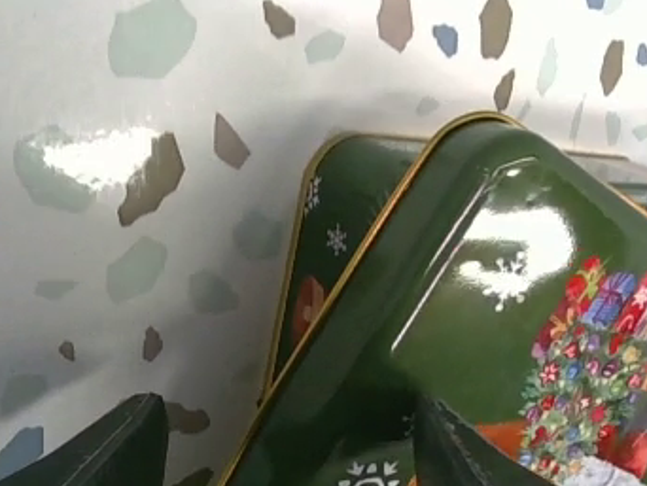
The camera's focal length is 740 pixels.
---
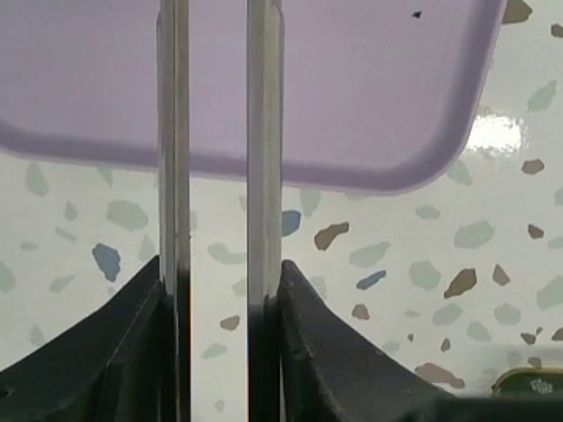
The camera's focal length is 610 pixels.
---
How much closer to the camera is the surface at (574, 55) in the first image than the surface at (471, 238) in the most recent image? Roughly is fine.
6 cm.
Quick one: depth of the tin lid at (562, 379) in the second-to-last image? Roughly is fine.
~16 cm.
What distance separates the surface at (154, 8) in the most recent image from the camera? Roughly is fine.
~24 cm.
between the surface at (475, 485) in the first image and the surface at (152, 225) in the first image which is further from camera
The surface at (152, 225) in the first image.
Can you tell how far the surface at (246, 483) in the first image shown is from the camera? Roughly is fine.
~15 cm.
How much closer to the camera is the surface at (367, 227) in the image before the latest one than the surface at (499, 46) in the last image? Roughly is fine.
10 cm.
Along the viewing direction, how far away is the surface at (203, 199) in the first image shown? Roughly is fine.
~16 cm.
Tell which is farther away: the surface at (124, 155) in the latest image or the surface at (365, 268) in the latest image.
The surface at (365, 268) in the latest image.
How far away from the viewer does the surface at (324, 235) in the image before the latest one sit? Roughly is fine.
~17 cm.
